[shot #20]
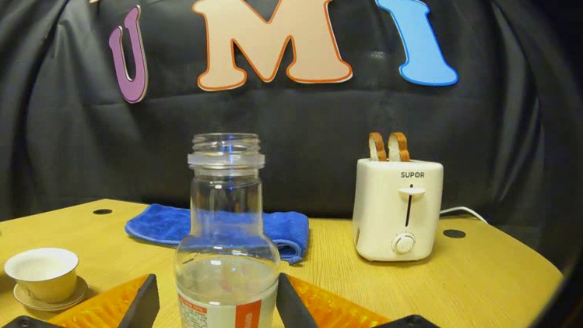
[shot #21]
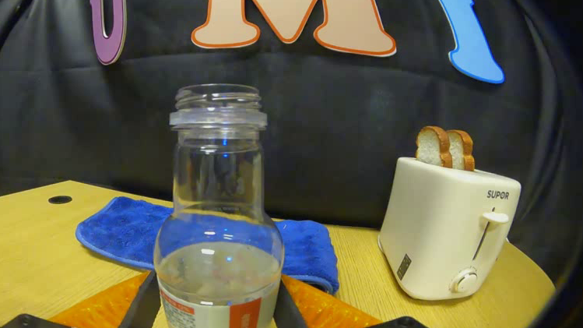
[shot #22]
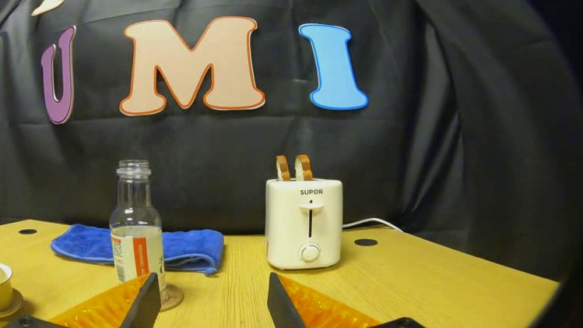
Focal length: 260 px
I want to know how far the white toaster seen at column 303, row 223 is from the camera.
37.4 cm

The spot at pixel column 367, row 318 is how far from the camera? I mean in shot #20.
9.4 cm

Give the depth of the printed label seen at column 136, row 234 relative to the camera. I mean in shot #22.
21.3 cm

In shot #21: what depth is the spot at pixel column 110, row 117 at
45.2 cm

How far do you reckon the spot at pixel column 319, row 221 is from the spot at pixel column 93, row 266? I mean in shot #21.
38.9 cm

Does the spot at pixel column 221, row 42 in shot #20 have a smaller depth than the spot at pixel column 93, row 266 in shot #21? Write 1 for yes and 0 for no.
0

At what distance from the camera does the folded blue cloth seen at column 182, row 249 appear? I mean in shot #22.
37.0 cm

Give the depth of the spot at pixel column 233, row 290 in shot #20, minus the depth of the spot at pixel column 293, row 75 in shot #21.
-29.5 cm

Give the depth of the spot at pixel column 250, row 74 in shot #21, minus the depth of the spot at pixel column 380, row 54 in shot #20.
-9.6 cm

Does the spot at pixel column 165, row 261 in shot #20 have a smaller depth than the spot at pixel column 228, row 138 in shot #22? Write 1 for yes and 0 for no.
1

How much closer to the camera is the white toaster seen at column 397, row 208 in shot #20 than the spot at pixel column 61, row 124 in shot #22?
16.4 cm

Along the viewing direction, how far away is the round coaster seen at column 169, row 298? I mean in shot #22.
24.8 cm

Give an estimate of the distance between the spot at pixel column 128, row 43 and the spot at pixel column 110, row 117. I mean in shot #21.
20.4 cm

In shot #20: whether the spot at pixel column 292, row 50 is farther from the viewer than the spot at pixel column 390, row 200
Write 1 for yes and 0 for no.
1

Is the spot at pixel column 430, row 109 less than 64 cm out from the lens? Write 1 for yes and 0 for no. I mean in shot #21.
1

